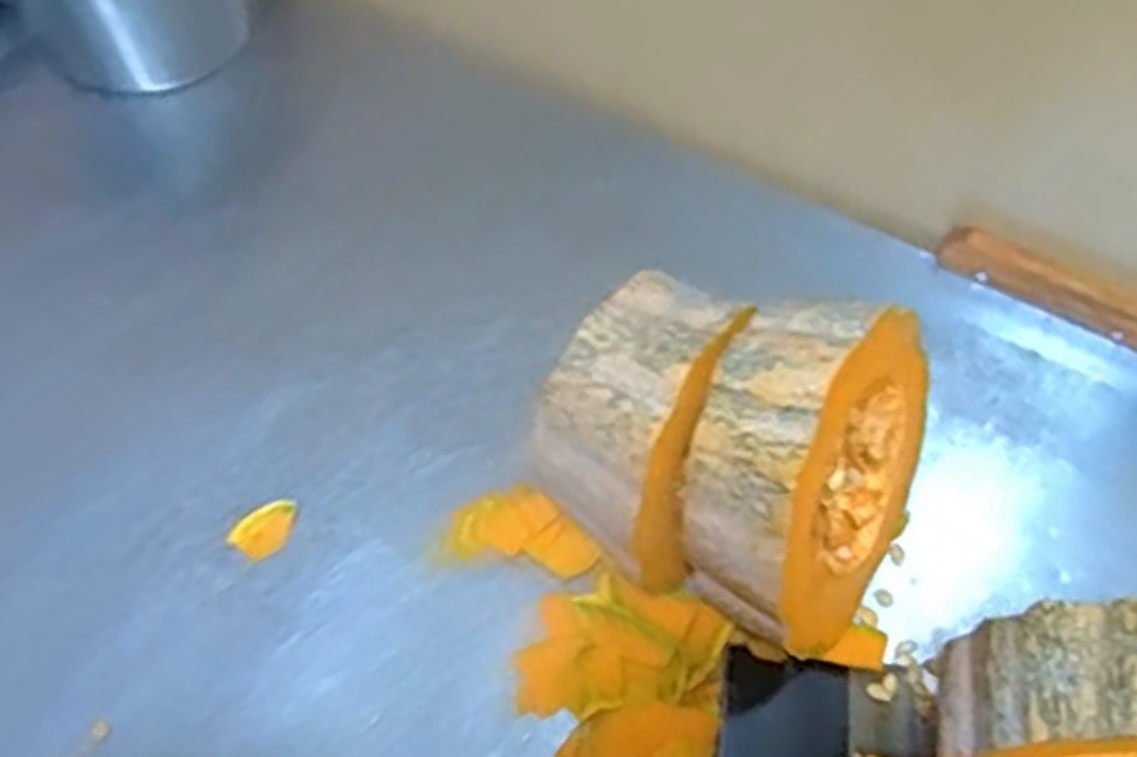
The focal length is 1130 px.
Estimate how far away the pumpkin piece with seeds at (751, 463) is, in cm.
55.7
